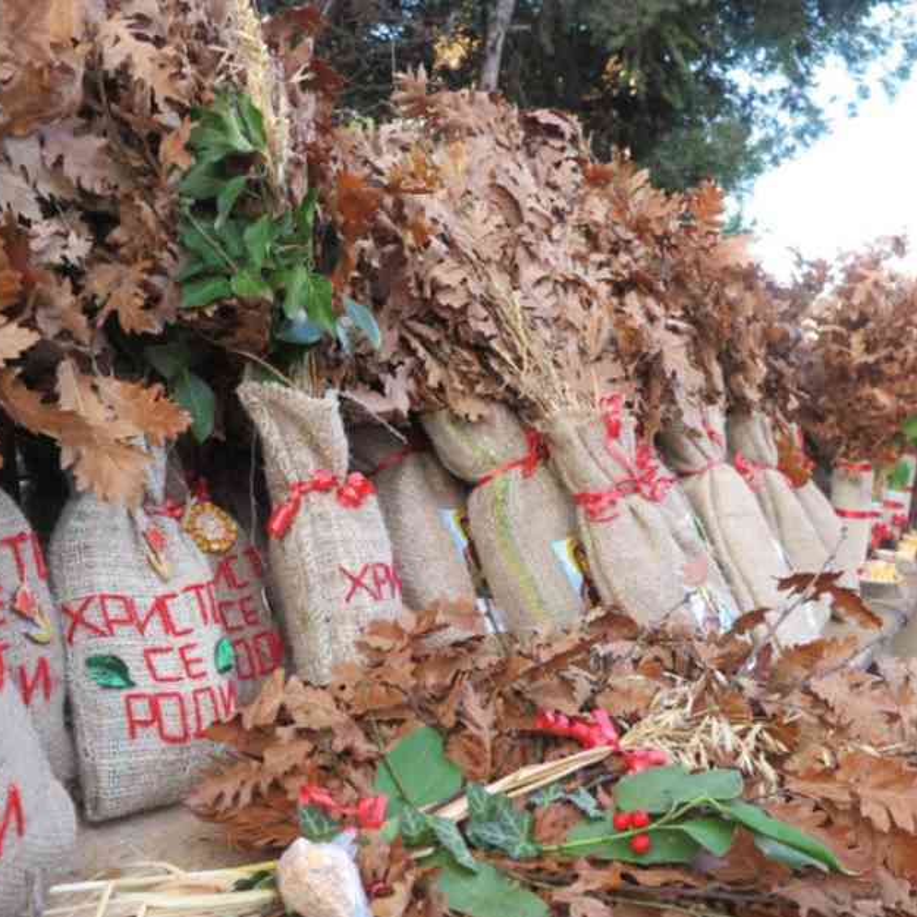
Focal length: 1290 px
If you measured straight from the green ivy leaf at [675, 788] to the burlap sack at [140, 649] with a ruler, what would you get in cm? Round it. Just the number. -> 37
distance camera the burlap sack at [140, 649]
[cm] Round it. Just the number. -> 91
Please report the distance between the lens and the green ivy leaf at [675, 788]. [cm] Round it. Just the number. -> 83
